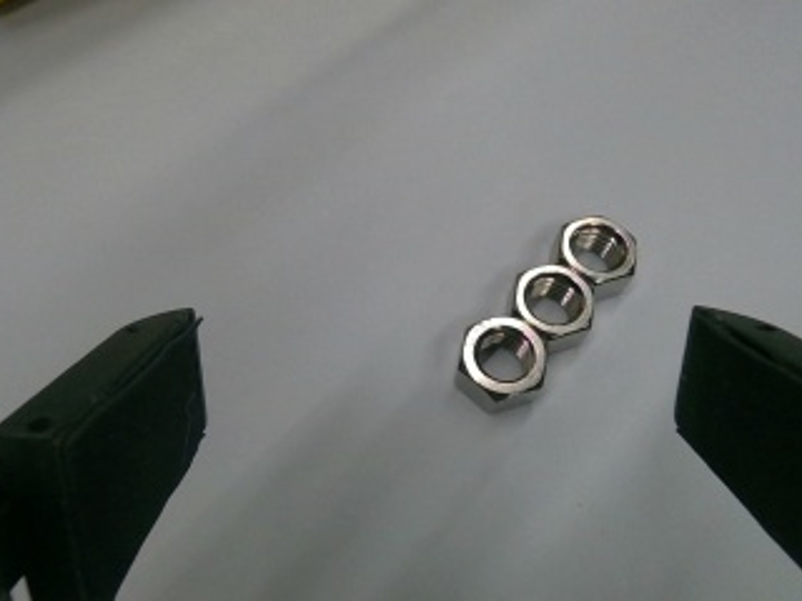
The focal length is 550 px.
(1) Which way should a virtual pan shift the view, left or right, so that the small metal nut at (550, 281) drifts toward the edge?
Solution: Left.
(2) To drag the small metal nut at (550, 281) toward the middle of the image, which side of it do you hold, right or left?
Solution: Left.
